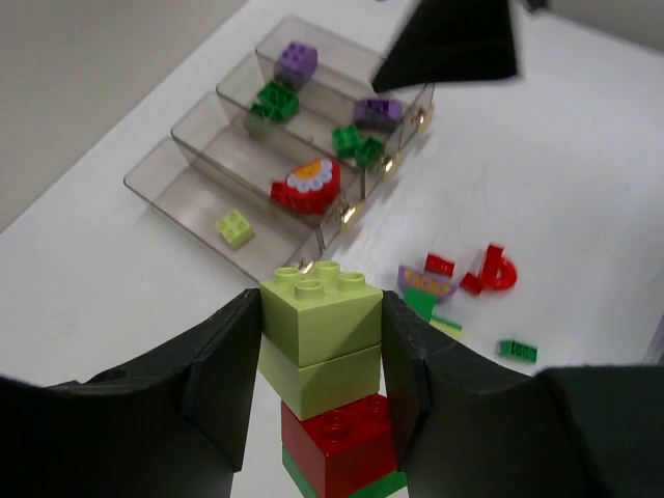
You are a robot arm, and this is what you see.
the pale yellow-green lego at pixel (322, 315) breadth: 0.040 m
